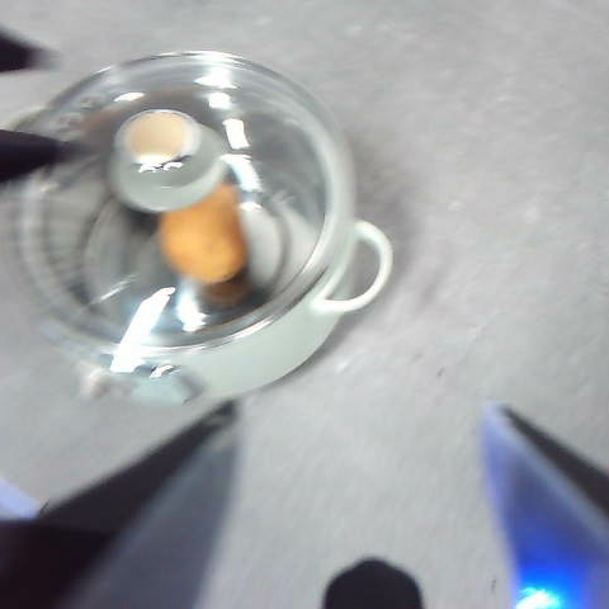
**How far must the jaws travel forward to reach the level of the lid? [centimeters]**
About 30.0 cm along the axis.

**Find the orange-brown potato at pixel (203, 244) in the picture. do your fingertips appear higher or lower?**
In the picture, the fingertips appear lower than the orange-brown potato at pixel (203, 244).

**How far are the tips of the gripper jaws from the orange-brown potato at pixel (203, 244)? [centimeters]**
Distance is 32.1 cm.

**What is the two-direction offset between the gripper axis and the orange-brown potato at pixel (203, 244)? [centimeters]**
You'd move 11.8 cm left and 4.0 cm down.

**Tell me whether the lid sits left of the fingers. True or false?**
True.

